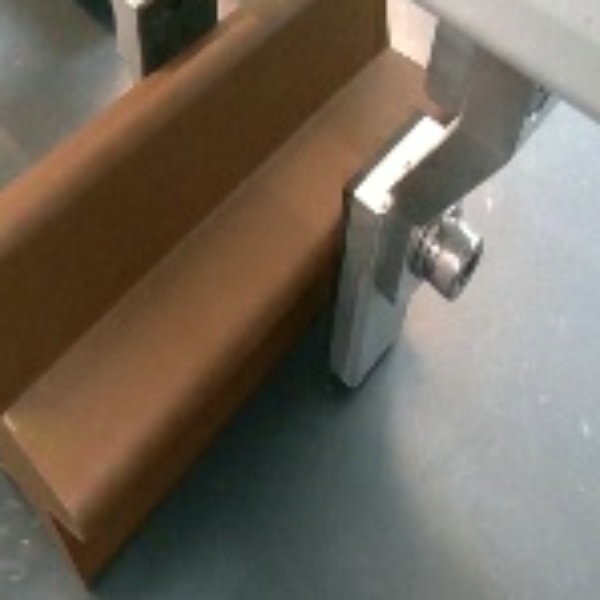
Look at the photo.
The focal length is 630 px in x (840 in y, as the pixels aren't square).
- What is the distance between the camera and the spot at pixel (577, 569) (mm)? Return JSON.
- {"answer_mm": 121}
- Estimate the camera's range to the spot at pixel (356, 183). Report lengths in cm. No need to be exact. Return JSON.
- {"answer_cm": 12}
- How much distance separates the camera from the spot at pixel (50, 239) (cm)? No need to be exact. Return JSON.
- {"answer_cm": 11}
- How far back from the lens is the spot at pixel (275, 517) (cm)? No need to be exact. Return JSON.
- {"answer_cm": 12}
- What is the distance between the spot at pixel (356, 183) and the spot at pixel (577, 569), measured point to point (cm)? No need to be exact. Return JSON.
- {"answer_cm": 7}
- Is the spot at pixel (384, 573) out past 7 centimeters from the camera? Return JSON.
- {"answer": true}
